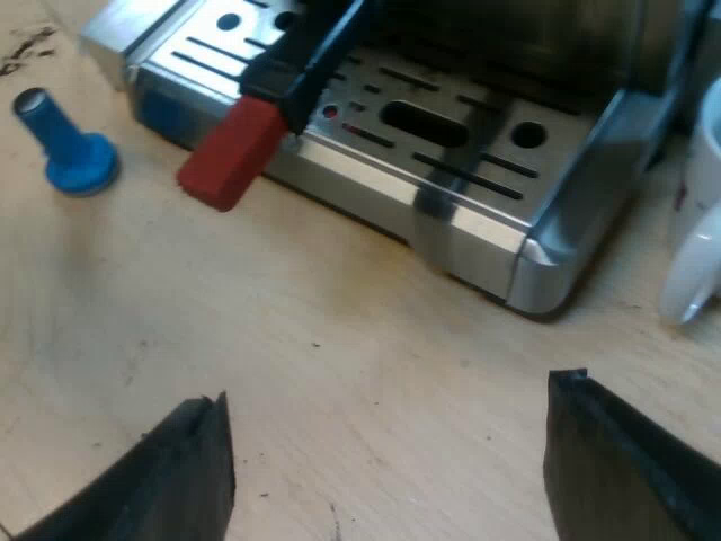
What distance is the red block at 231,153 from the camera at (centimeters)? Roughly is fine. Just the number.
27
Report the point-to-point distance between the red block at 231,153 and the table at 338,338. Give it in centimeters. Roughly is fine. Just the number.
15
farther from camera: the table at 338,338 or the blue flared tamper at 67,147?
blue flared tamper
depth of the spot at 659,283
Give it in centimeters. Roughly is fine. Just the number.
38
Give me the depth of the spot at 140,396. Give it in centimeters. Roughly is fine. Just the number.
39
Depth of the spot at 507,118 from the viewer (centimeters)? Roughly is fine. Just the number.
38
